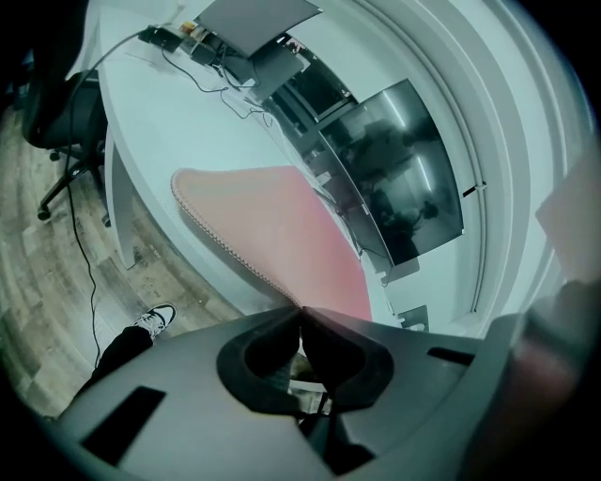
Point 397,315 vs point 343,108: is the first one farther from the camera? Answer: yes
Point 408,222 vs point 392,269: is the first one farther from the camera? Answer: no
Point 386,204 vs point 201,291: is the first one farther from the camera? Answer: no
